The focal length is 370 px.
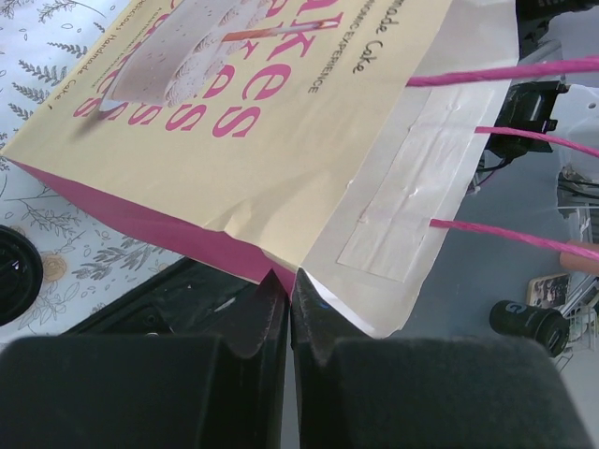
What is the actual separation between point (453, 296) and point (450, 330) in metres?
0.062

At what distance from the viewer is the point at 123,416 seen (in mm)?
30

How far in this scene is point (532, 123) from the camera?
1.408 ft

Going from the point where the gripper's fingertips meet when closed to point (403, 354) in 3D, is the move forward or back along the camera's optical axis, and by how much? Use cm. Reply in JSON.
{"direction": "back", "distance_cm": 11.6}

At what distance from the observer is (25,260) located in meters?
0.311

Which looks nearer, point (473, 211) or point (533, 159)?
point (473, 211)

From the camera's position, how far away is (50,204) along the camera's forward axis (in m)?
0.334

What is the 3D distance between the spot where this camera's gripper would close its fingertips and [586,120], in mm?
432

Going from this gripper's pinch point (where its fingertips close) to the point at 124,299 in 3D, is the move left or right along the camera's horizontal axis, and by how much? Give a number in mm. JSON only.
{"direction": "left", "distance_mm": 173}

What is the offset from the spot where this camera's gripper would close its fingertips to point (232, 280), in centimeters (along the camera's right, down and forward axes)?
(-6.9, 4.4, 28.4)

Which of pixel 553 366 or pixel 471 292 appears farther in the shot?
pixel 471 292

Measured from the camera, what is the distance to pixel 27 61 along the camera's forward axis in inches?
12.24

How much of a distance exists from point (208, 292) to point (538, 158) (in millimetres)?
654

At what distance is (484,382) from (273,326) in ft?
0.195

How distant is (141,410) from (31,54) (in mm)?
388

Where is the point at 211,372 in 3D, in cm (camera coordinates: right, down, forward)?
(-0.9, 1.6, 4.1)

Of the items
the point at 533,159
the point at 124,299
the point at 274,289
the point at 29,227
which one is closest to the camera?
the point at 274,289

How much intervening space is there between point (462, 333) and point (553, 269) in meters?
0.293

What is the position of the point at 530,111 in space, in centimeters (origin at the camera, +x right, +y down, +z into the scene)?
(28.5, -13.9, 43.4)

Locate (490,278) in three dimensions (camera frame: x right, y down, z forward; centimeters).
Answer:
(36.8, 9.3, 67.5)

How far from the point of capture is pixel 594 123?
0.394 metres

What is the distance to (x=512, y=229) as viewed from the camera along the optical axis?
0.683m

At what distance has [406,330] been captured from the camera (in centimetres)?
58.9

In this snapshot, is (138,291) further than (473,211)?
No

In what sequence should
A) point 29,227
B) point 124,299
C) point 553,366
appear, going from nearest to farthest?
point 553,366, point 29,227, point 124,299

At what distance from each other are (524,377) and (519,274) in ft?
2.673

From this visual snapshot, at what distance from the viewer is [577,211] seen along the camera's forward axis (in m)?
0.764
